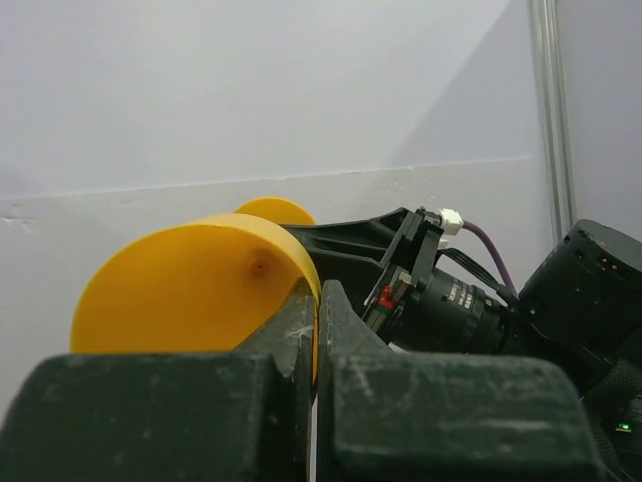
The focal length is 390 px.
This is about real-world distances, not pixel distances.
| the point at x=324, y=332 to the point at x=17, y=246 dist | 50.6 centimetres |
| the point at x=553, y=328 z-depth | 20.3 centimetres |
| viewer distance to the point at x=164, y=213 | 50.7 centimetres |
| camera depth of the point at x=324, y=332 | 9.3 centimetres |
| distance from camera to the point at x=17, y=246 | 45.3 centimetres |
